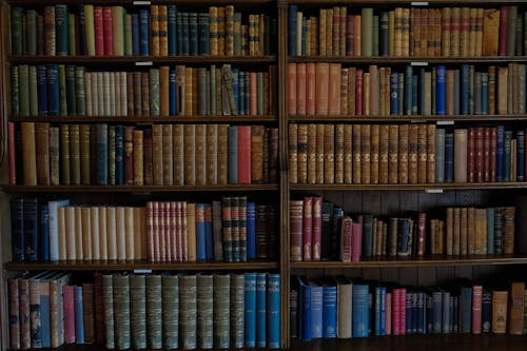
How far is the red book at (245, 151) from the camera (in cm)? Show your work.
Edges: (244, 125), (244, 184)
True size ≈ 29.0 cm
Size in the image = 184 - 125 = 59 px
Focal length ≈ 510 px
Distance = focal length * true size / size in the image = 510 * 29.0 / 59 = 250.7 cm
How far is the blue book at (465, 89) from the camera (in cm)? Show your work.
Edges: (465, 64), (465, 114)
True size ≈ 25.3 cm
Size in the image = 114 - 64 = 50 px
Distance = focal length * true size / size in the image = 510 * 25.3 / 50 = 258.1 cm
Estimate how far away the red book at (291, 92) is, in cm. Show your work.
Edges: (292, 62), (291, 115)
True size ≈ 25.9 cm
Size in the image = sqrt((292 - 291)^2 + (115 - 62)^2) = 53 px
Distance = focal length * true size / size in the image = 510 * 25.9 / 53 = 249.2 cm
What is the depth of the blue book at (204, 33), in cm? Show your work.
Edges: (203, 12), (204, 55)
True size ≈ 20.8 cm
Size in the image = sqrt((204 - 203)^2 + (55 - 12)^2) = 43 px
Distance = focal length * true size / size in the image = 510 * 20.8 / 43 = 246.7 cm
